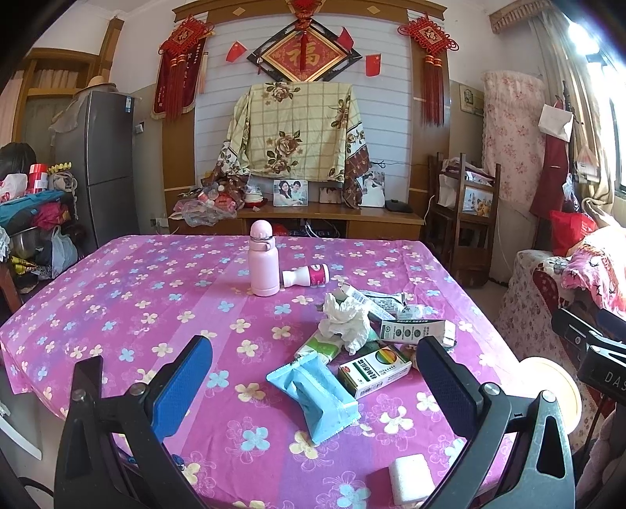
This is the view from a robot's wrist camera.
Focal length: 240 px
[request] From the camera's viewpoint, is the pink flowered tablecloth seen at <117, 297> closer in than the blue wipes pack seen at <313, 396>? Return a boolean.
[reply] False
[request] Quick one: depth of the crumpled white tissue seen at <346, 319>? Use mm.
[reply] The camera is 364 mm from the crumpled white tissue seen at <346, 319>.
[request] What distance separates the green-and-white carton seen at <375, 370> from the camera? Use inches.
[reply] The green-and-white carton seen at <375, 370> sits about 12.4 in away.
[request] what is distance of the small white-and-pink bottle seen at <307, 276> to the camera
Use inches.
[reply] I'd say 22.3 in.
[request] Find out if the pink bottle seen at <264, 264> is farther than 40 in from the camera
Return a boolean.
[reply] False
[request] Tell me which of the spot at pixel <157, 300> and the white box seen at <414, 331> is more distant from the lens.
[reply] The farther one is the spot at pixel <157, 300>.
